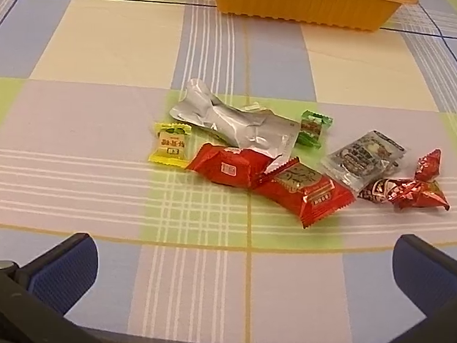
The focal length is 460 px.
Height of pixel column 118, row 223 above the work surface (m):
0.000
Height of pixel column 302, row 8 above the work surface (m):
0.028
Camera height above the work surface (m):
0.283
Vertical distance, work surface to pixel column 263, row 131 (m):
0.018
